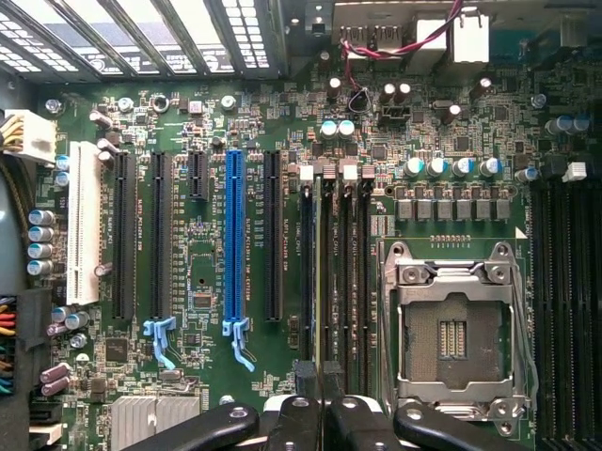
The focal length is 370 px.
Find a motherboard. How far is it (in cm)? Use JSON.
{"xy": [249, 229], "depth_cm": 20.6}
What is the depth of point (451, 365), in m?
0.197
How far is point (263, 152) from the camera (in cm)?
19.8
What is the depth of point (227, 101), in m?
0.208
